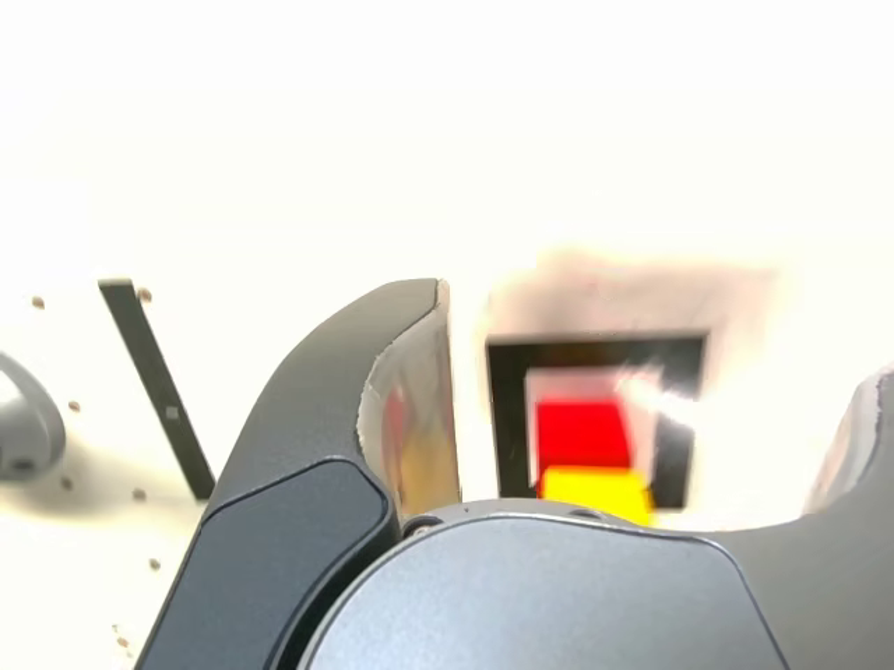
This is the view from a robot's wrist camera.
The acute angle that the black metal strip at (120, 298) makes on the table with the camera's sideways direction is 82 deg.
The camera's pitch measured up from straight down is 29 deg.
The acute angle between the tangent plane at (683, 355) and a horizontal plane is 0 deg.
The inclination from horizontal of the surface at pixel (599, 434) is 88 deg.
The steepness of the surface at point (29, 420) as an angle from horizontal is 24 deg.
